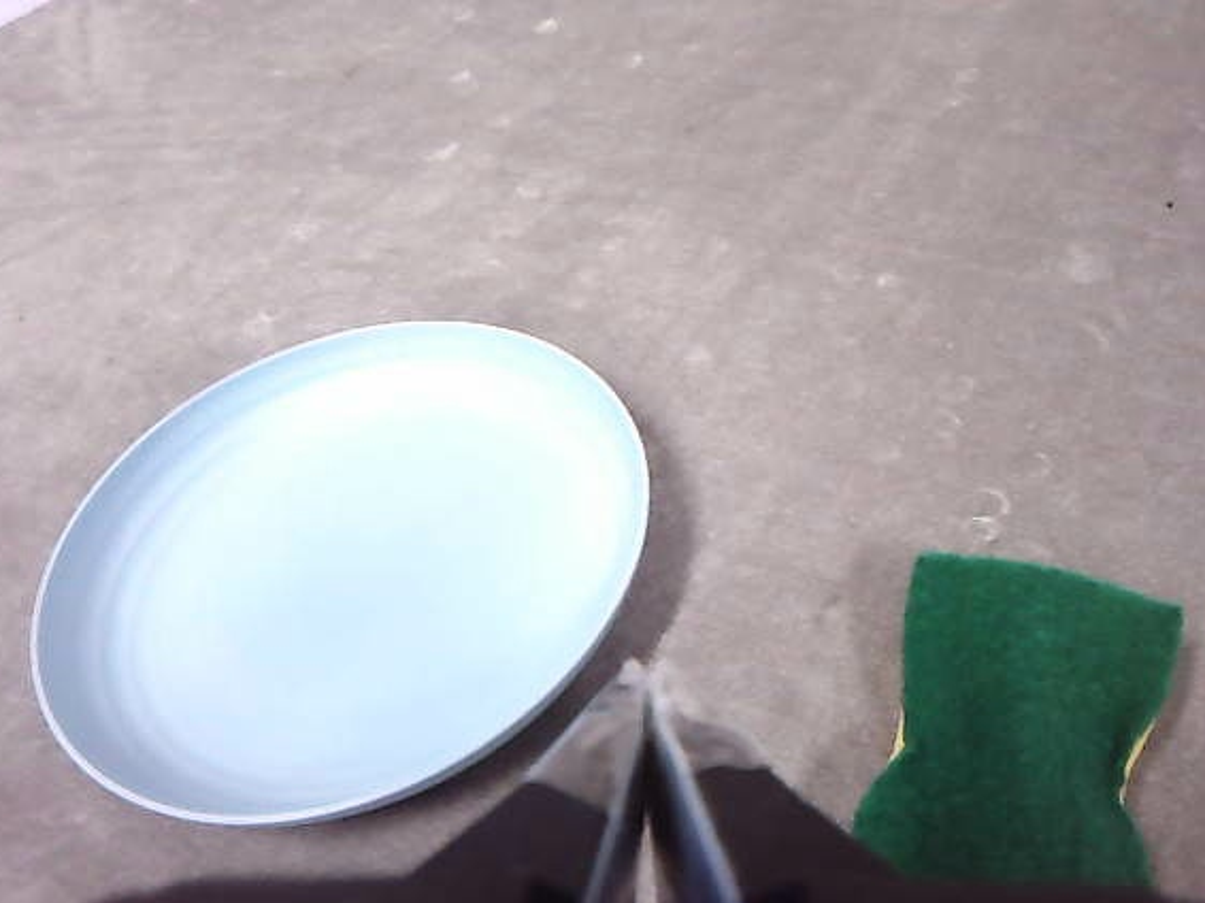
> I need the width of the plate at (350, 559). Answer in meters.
0.194 m
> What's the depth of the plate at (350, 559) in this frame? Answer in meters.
0.327 m
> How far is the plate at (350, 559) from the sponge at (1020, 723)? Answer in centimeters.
21.7 cm
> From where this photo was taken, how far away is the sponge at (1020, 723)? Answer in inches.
9.1 in
